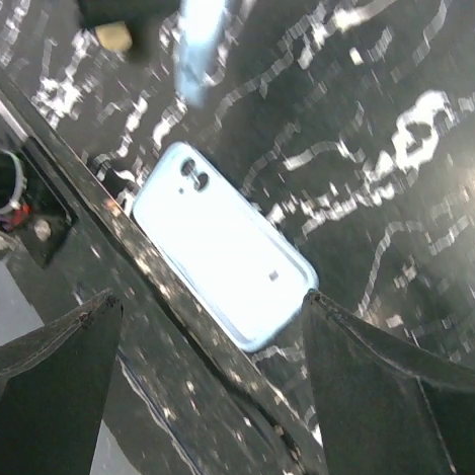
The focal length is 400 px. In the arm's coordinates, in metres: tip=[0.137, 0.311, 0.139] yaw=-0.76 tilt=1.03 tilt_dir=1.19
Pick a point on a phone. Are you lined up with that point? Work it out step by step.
Phone: pixel (250, 279)
Where the gripper would land if lowered straight down: (315, 287)
Gap right in the picture ~ -0.045 m
Gap up in the picture ~ 0.005 m
Picture right, in the arm's axes = (cos(yaw), sin(yaw)) = (cos(-0.76), sin(-0.76)) = (0.725, -0.689)
Picture up, in the arm's axes = (-sin(yaw), cos(yaw)) = (0.689, 0.725)
Move = gap right * picture right + gap up * picture up = -0.045 * (0.725, -0.689) + 0.005 * (0.689, 0.725) = (-0.029, 0.035) m
Target = tip + move = (0.137, 0.311) + (-0.029, 0.035) = (0.108, 0.346) m
Distance to move = sqrt((-0.029)**2 + 0.035**2) = 0.045 m
Lined up (within 0.02 m)? 0.045 >= 0.02, so no
